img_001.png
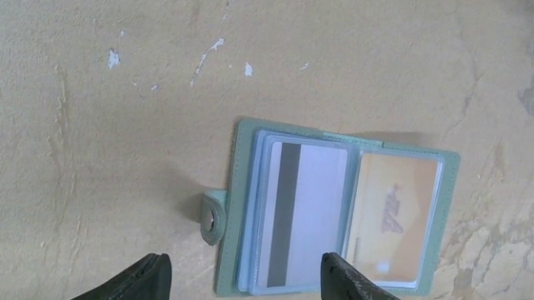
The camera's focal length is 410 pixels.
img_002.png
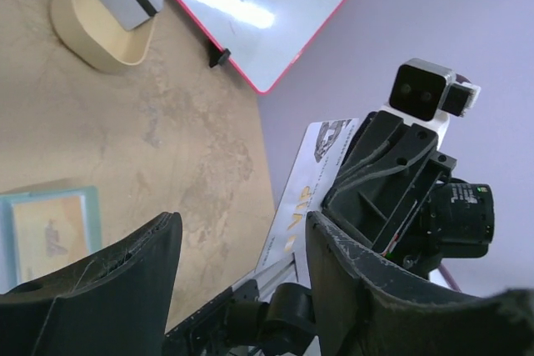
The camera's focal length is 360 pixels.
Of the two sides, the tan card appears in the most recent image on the left.
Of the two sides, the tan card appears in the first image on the right.
